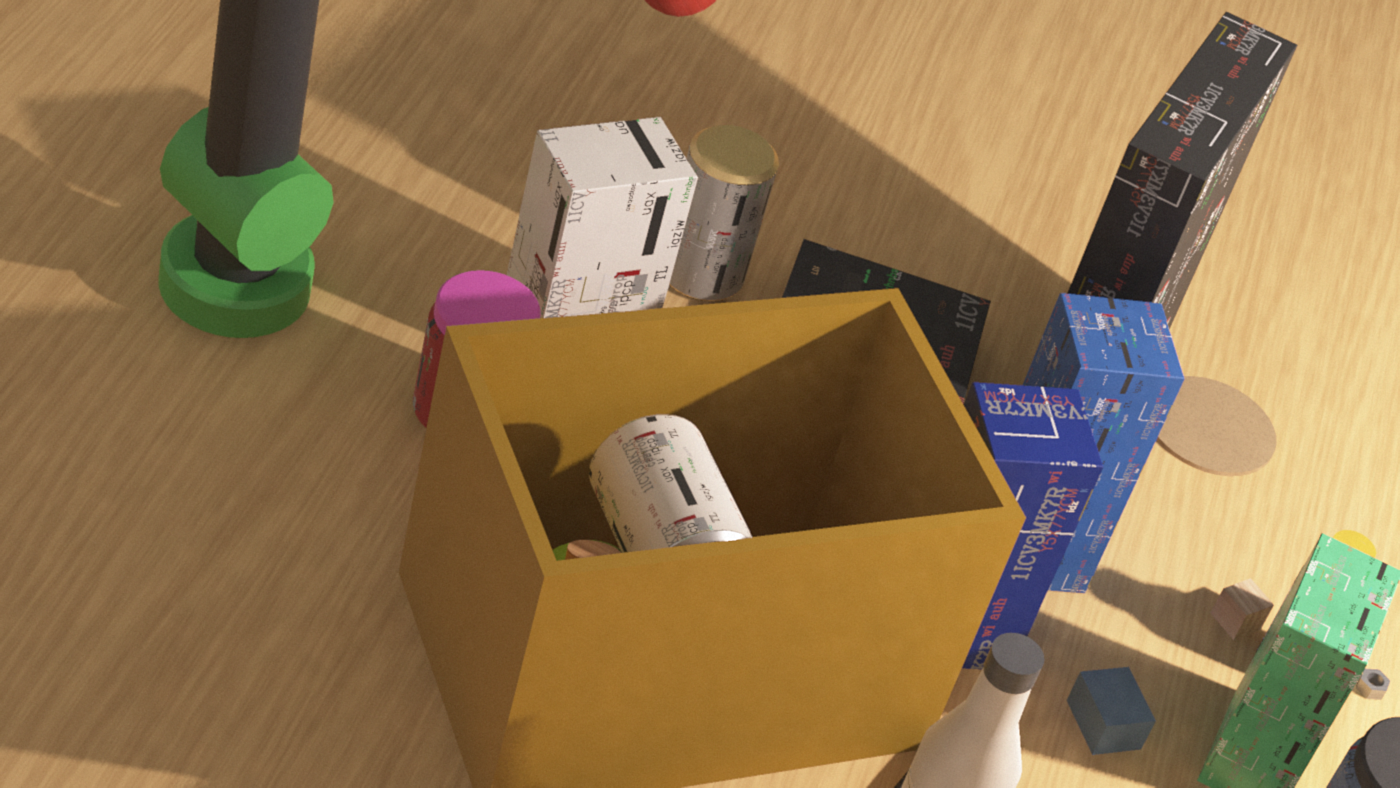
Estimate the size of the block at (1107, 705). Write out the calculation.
Actual size ~ 5.8 cm
Endpoints: (1090, 670), (1130, 750)
Apparent size = sqrt((1130 - 1090)**2 + (750 - 670)**2) = 89 px
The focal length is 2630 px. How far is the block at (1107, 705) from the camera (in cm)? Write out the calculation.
Distance from the camera = focal length * actual size / apparent size = 2630 * 5.8 / 89 = 171.4 cm
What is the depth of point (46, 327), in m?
1.80
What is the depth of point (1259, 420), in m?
1.99
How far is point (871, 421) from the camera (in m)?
1.70
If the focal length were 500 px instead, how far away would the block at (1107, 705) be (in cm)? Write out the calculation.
Distance from the camera = focal length * actual size / apparent size = 500 * 5.8 / 89 = 32.6 cm
